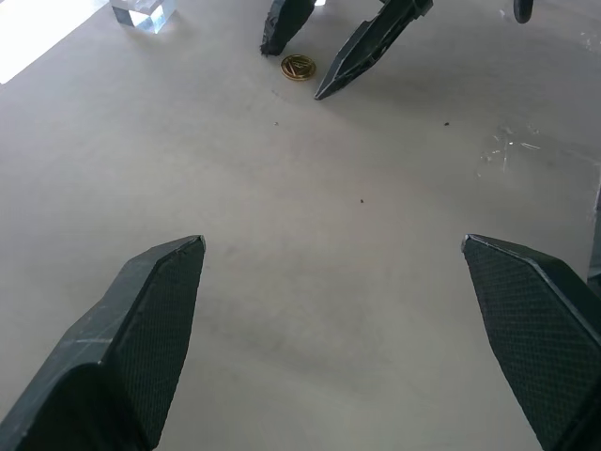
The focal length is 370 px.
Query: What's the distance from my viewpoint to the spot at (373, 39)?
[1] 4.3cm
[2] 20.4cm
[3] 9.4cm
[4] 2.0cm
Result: 2
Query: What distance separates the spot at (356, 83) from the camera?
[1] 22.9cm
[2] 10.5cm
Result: 1
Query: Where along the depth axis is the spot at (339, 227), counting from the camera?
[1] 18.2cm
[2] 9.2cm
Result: 1
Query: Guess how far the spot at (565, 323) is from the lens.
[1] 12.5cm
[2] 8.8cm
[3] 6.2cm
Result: 3
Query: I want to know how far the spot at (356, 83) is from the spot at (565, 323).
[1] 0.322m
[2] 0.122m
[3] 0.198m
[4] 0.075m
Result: 3
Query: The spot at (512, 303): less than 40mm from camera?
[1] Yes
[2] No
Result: 2
